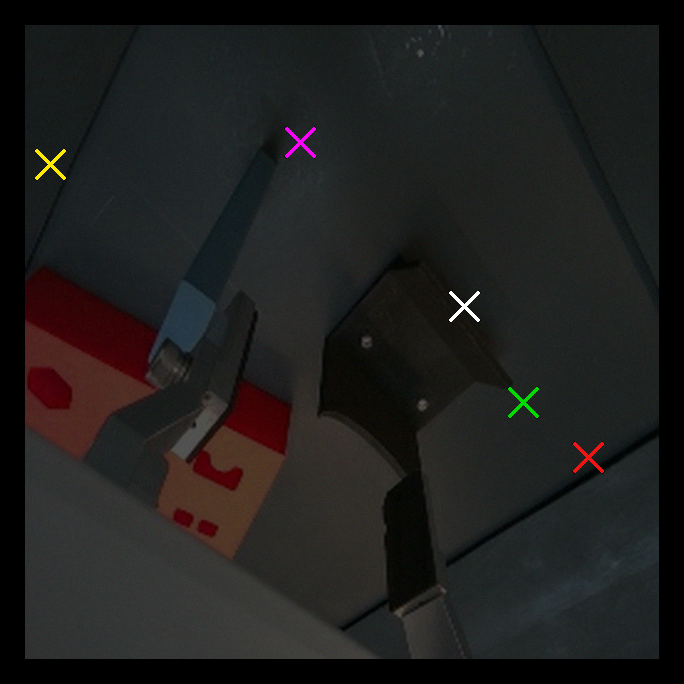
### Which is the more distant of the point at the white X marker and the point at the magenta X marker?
the point at the white X marker

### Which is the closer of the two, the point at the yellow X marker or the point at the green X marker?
the point at the yellow X marker

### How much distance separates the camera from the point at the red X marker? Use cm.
40.4 cm

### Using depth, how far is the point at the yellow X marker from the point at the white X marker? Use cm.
31.9 cm

